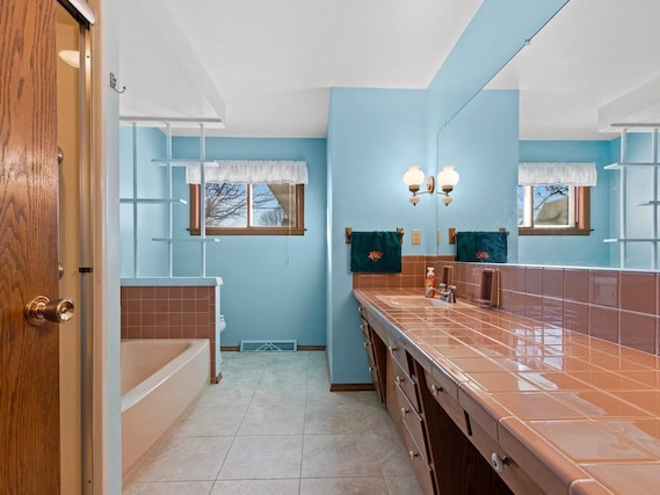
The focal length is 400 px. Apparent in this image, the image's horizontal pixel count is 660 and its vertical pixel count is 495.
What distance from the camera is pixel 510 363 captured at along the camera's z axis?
99 centimetres

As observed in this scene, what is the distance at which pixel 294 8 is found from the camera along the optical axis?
214cm

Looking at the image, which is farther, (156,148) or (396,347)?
(156,148)

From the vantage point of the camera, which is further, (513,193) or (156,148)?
(156,148)

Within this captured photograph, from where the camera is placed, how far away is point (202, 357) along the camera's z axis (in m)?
3.01

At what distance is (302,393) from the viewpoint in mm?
3031

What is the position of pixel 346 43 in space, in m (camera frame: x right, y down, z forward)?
(0.10, -1.27, 2.47)

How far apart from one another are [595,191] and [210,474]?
6.67 ft

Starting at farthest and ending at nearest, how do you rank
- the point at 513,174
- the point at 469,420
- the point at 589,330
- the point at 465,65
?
the point at 465,65
the point at 513,174
the point at 589,330
the point at 469,420

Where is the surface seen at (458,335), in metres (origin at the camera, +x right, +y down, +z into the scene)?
(0.44, 0.30, 1.34)

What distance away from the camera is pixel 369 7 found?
211cm

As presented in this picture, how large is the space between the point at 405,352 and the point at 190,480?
1.26 m

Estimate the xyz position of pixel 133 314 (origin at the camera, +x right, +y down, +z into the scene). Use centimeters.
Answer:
(-154, 53, 319)

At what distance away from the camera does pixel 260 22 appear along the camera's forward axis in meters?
2.28

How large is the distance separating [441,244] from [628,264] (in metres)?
1.69

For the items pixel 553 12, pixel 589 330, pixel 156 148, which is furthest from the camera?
pixel 156 148

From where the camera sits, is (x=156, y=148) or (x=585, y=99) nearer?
(x=585, y=99)

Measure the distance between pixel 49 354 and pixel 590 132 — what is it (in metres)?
1.65

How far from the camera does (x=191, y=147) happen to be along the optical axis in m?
4.46

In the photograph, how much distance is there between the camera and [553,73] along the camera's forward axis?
1521 mm

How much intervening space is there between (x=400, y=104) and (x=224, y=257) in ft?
8.20

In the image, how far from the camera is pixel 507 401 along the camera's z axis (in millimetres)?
737

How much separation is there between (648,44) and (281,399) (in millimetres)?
2778
